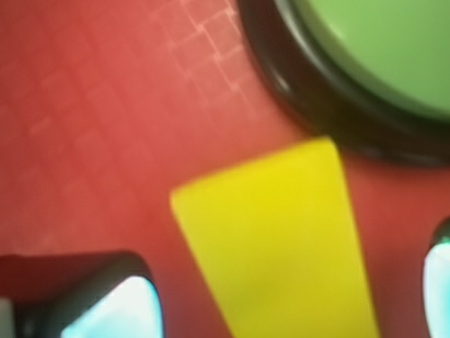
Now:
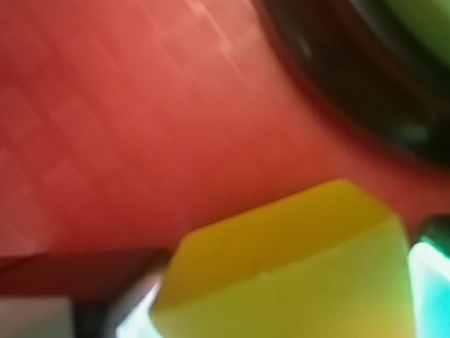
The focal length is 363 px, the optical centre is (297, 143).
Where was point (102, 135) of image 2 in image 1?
[120, 112]
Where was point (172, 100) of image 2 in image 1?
[174, 92]
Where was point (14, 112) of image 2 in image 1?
[58, 89]
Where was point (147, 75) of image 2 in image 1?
[158, 72]
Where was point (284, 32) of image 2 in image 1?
[257, 49]
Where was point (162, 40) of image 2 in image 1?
[172, 48]
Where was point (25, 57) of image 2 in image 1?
[72, 51]
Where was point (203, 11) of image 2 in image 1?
[204, 30]
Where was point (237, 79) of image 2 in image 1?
[223, 81]
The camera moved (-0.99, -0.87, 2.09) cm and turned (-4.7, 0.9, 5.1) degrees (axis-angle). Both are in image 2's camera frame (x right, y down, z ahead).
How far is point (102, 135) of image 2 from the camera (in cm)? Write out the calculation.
Match in image 1: (120, 112)
Lens distortion: too large to triangulate
Depth by eye ≈ 6.1 cm
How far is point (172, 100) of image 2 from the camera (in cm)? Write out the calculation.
Match in image 1: (174, 92)
Lens distortion: small
With the camera's turn undone = (174, 92) rotated by (4.7, -0.9, -5.1) degrees = (160, 73)
Disparity in y = 73 − 100 = -27 px
Pixels from centre = 73 − 143 = -70 px
Depth = (focal length × move down − pixels from centre × move ahead) ÷ disparity = (363 × (-0.87) − (-70) × 2.09) ÷ (-27) = (-315.81 − (-146.3)) ÷ (-27) = -169.51 ÷ (-27) = 6.3 cm
